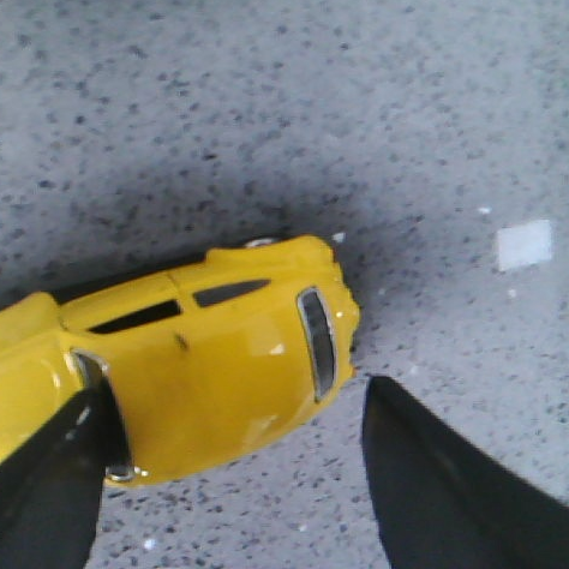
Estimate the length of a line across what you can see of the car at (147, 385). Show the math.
Real size ≈ 4.1 cm
Endpoints: (122, 282), (171, 479)
Size in the image = √((171 - 122)² + (479 - 282)²) = 203 px
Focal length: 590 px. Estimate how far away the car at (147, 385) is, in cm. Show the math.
Depth = focal length · real size / size in the image = 590 · 4.1 / 203 = 11.9 cm
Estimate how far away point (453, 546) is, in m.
0.07
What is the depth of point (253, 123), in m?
0.15
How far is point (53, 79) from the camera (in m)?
0.14
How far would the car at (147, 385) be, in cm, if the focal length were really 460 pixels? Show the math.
Depth = focal length · real size / size in the image = 460 · 4.1 / 203 = 9.3 cm
